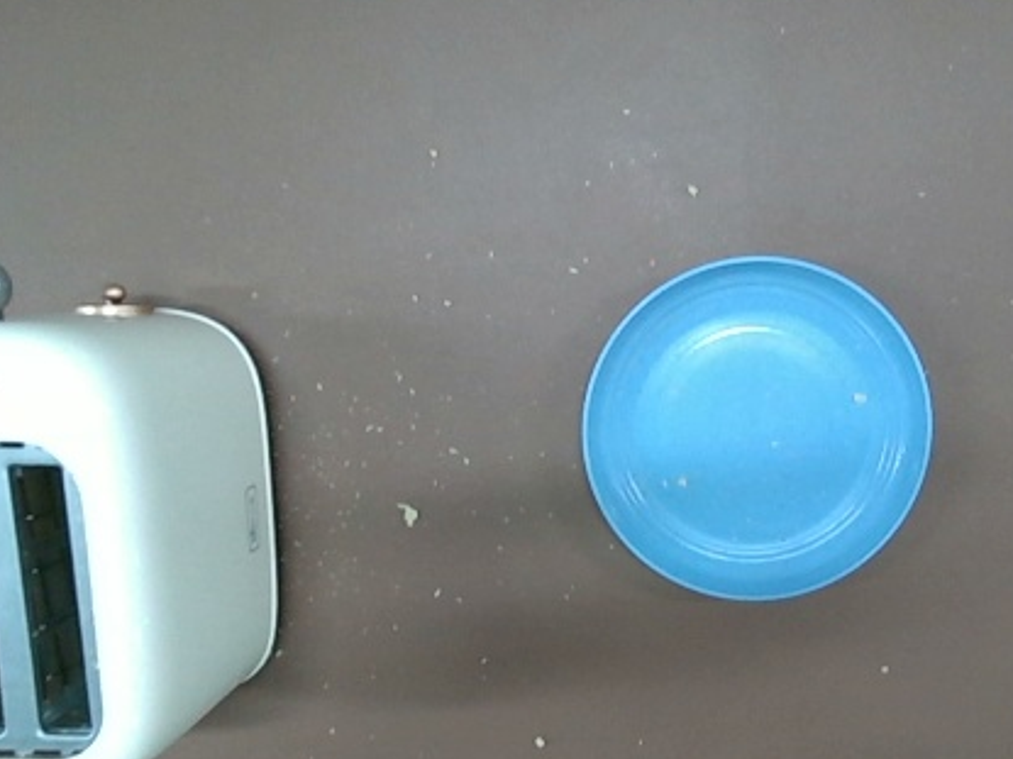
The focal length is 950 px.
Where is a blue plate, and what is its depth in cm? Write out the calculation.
Pixel: (760, 396)
Edges: (584, 428), (931, 428)
Size in pixels = 931 − 584 = 347 px
Physical size ≈ 19.8 cm
Depth = focal length × physical size ÷ size in pixels = 950 × 19.8 ÷ 347 = 54.2 cm
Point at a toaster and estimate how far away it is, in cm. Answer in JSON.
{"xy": [64, 494], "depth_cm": 43.1}
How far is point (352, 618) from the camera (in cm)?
59.1
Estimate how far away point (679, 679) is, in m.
0.59
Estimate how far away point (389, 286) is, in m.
0.55
